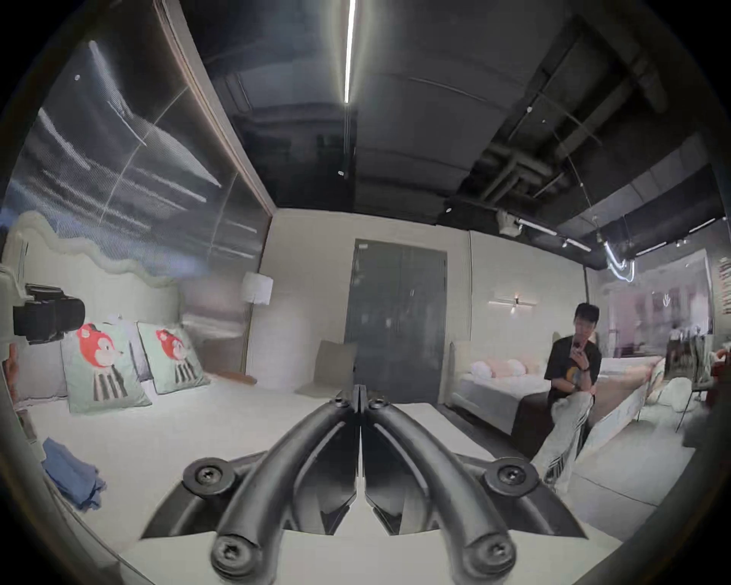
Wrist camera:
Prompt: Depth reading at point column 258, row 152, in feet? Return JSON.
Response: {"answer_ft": 9.7}

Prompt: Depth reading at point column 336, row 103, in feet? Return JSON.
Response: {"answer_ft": 6.2}

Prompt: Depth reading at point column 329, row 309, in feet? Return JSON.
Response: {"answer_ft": 9.6}

